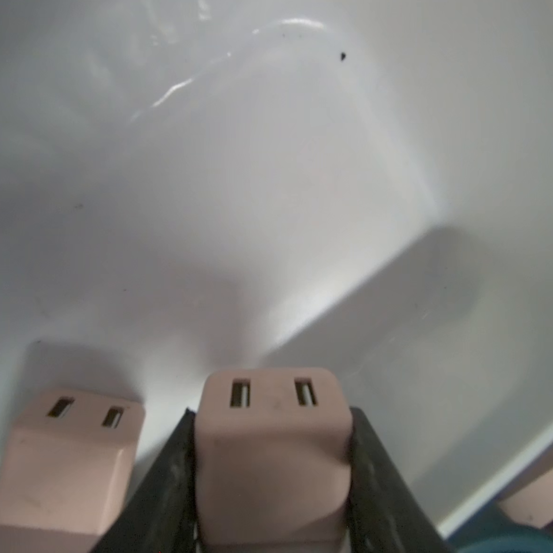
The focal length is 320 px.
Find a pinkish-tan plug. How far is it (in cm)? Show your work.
Position in the image: (274, 416)
Endpoints: (196, 458), (347, 455)
Apparent size = √((347 - 196)² + (458 - 455)²) = 151 px
Actual size ≈ 3.6 cm
Distance from the camera = focal length · actual size / apparent size = 320 · 3.6 / 151 = 7.6 cm
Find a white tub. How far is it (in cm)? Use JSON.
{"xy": [139, 188], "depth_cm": 11.6}
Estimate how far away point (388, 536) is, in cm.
6.4
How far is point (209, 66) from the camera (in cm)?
11.3
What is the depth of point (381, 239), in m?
0.138
